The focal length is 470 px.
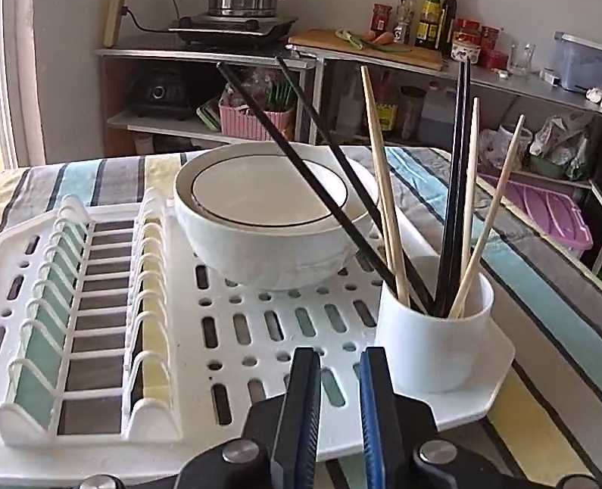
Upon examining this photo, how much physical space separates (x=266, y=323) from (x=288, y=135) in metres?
1.125

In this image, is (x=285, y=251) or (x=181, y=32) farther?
(x=181, y=32)

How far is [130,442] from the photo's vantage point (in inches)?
8.91

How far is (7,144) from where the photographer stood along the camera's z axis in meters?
1.214

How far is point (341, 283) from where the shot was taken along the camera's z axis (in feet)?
1.217

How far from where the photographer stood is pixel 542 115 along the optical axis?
1493mm

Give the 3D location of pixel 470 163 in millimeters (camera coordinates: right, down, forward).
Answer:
(112, -54, 293)

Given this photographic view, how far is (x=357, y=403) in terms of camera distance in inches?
10.43

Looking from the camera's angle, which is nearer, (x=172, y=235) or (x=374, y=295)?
(x=374, y=295)

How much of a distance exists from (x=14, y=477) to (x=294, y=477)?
0.207 meters

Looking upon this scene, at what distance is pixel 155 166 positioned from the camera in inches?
21.15

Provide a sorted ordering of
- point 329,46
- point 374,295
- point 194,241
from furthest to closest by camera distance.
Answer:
point 329,46
point 374,295
point 194,241

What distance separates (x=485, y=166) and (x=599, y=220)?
1.476 ft

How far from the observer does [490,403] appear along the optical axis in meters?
0.254

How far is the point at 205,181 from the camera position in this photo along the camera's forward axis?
0.357 metres

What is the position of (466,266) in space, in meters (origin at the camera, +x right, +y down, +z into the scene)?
(0.105, 0.014, 0.283)

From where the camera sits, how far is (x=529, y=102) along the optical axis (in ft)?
4.984

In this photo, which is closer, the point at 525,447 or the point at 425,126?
the point at 525,447

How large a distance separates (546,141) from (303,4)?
1.007 m

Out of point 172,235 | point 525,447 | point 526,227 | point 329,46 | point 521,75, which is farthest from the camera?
point 521,75

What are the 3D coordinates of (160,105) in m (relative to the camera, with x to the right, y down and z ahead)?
(-0.491, -0.475, 1.512)

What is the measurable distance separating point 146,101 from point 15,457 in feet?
4.941

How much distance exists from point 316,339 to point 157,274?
0.120 metres
